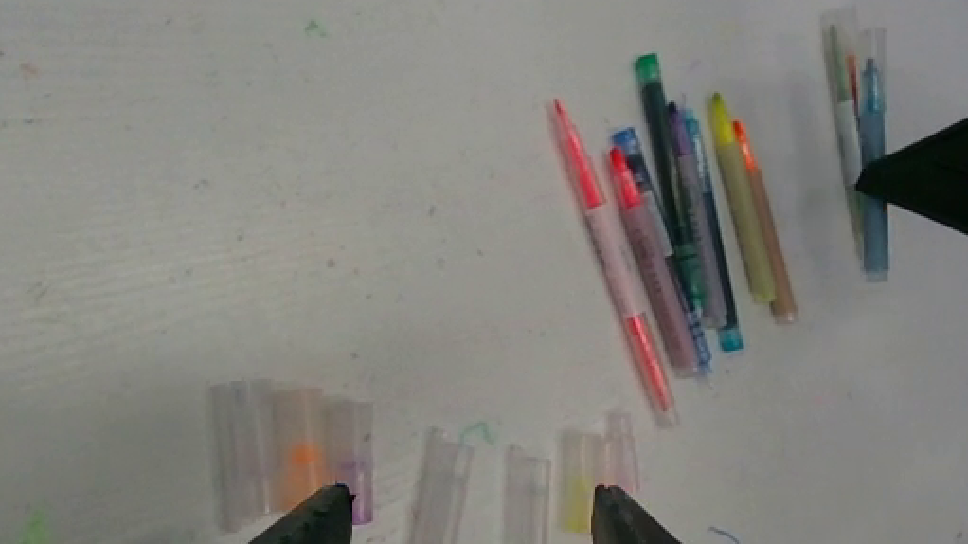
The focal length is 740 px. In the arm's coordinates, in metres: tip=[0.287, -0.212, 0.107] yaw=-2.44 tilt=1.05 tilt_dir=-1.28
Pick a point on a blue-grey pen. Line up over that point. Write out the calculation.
Blue-grey pen: pixel (872, 120)
Going straight down, the gripper lands at: (301, 471)
Error right in the picture ≈ 0.340 m
Error up in the picture ≈ 0.200 m
Picture right, in the arm's axes = (cos(yaw), sin(yaw)) = (cos(-2.44), sin(-2.44)) = (-0.764, -0.645)
Picture up, in the arm's axes = (-sin(yaw), cos(yaw)) = (0.645, -0.764)
Move = error right × picture right + error up × picture up = 0.340 × (-0.764, -0.645) + 0.200 × (0.645, -0.764) = (-0.131, -0.372) m
Target = tip + move = (0.287, -0.212) + (-0.131, -0.372) = (0.156, -0.584) m
Length of the move = √((-0.131)² + (-0.372)²) = 0.394 m
Lined up before moving (within 0.02 m)? 0.394 ≥ 0.02, so no
